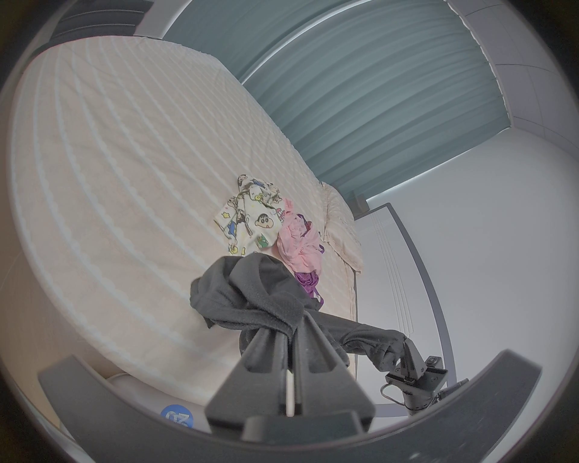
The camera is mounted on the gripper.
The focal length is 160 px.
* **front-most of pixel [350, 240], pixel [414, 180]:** pixel [350, 240]
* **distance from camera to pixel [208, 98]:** 54 cm
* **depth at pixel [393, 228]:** 105 cm
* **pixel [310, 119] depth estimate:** 129 cm
